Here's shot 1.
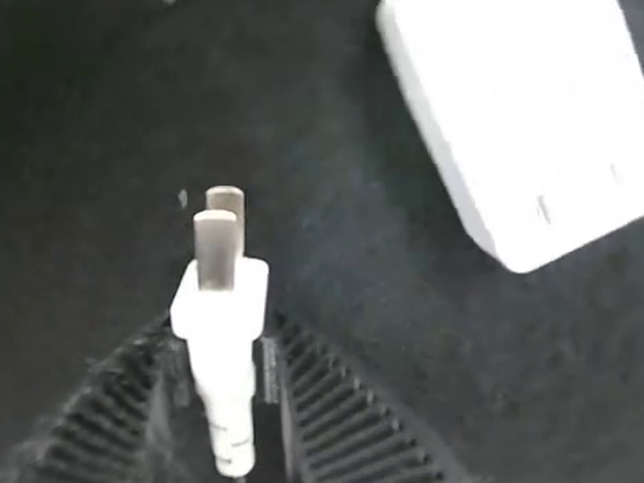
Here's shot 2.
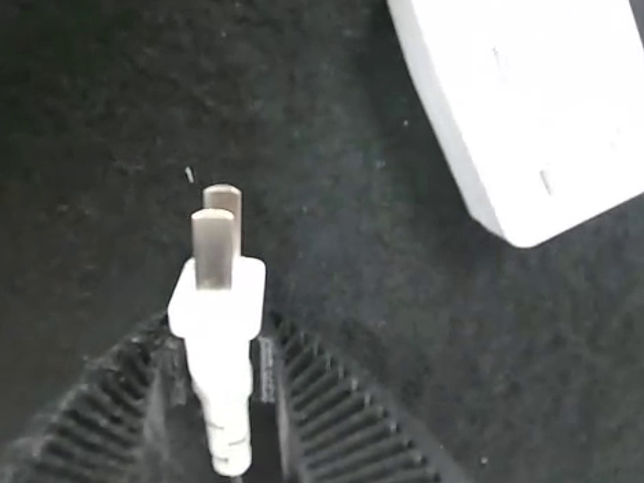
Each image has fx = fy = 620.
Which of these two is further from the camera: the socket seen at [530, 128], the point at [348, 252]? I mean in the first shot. the point at [348, 252]
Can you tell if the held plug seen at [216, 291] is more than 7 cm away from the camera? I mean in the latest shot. yes
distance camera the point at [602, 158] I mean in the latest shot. ~10.1 cm
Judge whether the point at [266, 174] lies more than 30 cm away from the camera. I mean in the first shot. no
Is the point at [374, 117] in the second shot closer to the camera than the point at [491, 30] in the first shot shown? no
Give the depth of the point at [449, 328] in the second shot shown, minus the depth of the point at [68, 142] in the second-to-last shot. 2.1 cm
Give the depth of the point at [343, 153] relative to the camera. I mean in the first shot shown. ~11.3 cm
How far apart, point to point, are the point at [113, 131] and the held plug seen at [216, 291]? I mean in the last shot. ~3.4 cm
